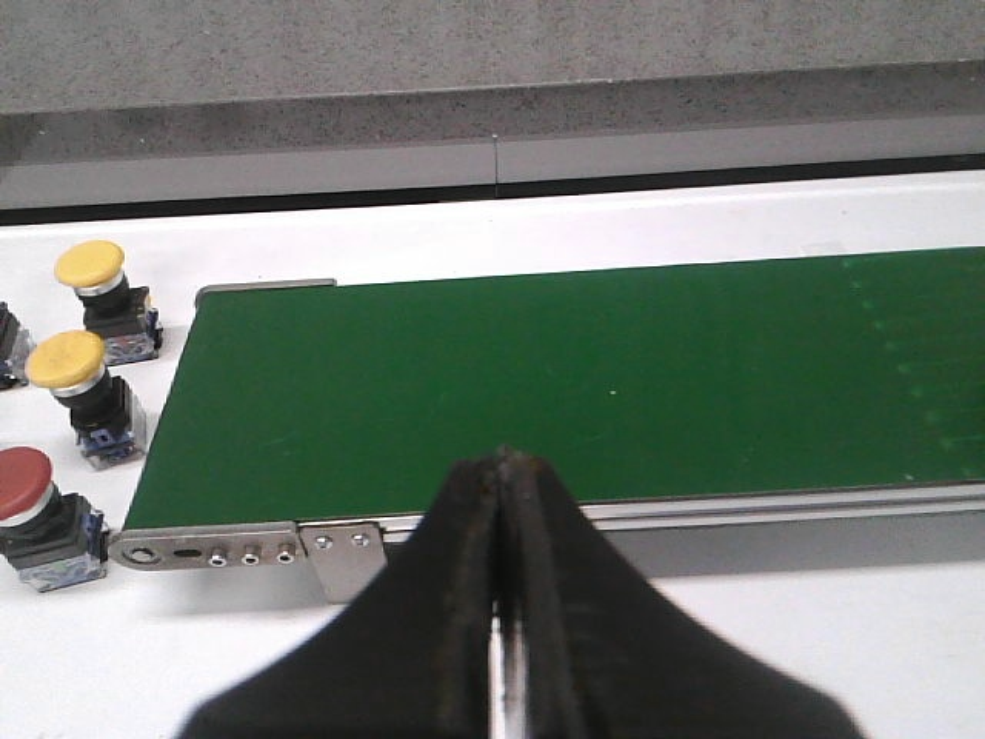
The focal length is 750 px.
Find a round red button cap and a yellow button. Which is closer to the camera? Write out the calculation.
Round red button cap: pixel (25, 468), depth ≈ 34.0 cm
Yellow button: pixel (66, 361), depth ≈ 38.4 cm
Comparison: 34.0 < 38.4
Closer to the camera: round red button cap
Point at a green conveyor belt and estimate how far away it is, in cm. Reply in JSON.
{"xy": [741, 377], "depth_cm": 36.6}
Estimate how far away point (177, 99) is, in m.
0.525
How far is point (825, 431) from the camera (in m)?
0.342
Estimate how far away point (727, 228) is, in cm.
55.1
